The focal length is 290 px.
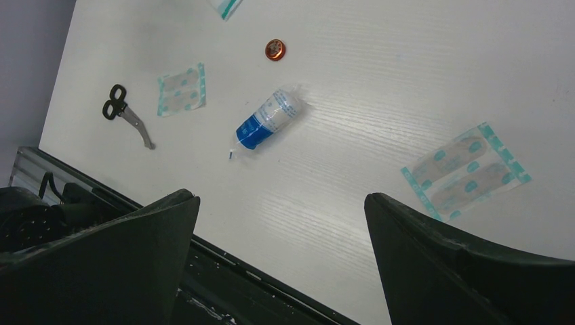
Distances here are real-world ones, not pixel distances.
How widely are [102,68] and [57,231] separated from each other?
28.9cm

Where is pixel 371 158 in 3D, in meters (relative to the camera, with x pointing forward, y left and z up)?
(0.313, -0.092, 0.003)

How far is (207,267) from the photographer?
39.3cm

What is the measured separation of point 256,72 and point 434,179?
24.6 centimetres

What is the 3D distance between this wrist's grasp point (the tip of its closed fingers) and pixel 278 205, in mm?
210

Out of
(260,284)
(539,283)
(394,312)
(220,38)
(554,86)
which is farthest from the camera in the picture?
(220,38)

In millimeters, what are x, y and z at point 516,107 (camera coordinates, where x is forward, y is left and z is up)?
(262, -210, 48)

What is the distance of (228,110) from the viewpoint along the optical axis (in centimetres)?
39.5

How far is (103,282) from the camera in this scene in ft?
0.24

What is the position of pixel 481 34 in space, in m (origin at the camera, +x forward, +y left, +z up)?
(0.277, -0.189, 0.122)

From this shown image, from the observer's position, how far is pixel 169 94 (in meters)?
0.44

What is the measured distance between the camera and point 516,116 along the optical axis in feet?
0.86

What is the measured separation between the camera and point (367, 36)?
0.32 metres

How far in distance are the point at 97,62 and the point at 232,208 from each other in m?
0.39

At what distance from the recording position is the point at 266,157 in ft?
1.20

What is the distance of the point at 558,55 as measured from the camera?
0.828 ft

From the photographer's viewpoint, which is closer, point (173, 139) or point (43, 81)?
point (173, 139)

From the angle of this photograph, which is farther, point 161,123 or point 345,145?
point 161,123

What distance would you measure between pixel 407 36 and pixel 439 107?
0.08m

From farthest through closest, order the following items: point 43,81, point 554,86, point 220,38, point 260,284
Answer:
point 43,81
point 220,38
point 260,284
point 554,86

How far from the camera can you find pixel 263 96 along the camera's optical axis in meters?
0.37

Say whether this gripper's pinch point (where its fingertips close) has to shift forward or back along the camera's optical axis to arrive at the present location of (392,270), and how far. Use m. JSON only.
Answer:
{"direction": "back", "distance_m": 0.036}

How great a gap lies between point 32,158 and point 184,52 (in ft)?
1.38

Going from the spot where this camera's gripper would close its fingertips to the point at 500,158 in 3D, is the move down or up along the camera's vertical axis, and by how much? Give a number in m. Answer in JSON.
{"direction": "up", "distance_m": 0.021}

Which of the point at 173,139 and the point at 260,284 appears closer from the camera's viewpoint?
the point at 260,284

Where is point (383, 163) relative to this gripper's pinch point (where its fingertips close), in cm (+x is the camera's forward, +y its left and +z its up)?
(15.8, -10.6, 1.6)

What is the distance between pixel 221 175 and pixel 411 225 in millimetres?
323
